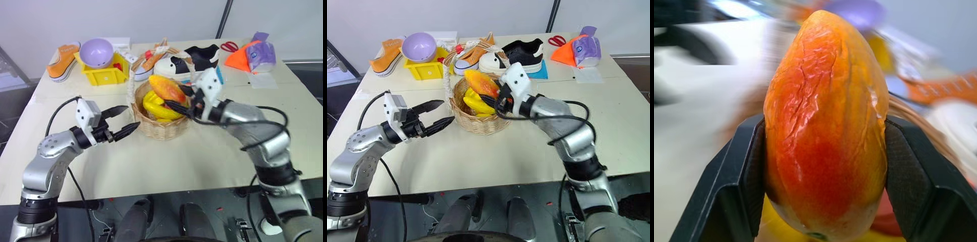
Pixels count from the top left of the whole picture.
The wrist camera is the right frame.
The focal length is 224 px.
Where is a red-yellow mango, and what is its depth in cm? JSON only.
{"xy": [826, 127], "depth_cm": 6.7}
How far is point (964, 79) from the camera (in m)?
0.40
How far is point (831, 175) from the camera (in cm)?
6.6
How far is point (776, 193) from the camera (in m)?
0.07
